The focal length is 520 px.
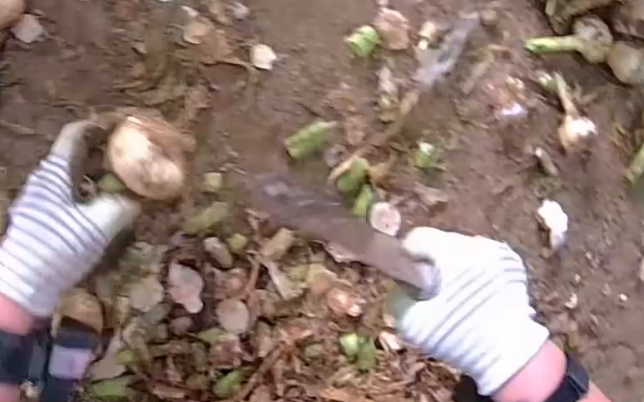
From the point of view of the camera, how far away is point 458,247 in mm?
317

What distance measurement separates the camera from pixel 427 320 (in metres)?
0.31

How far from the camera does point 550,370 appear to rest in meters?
0.29

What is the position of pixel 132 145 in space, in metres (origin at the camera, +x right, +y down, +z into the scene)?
(-0.116, -0.034, 0.301)

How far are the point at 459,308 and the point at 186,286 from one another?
267 millimetres

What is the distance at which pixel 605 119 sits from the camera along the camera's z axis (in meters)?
0.49

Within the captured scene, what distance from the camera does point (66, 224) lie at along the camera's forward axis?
28.4cm

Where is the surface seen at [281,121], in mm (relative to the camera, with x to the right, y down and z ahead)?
(-36, -70, 453)

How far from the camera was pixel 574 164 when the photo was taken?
489mm

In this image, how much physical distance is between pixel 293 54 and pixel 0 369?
1.138 ft

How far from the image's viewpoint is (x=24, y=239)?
278mm

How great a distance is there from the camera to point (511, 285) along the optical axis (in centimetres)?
31.6

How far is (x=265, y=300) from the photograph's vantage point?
18.56 inches

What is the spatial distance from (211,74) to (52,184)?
0.19m

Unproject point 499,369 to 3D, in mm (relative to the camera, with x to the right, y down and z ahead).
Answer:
(113, 104, 294)
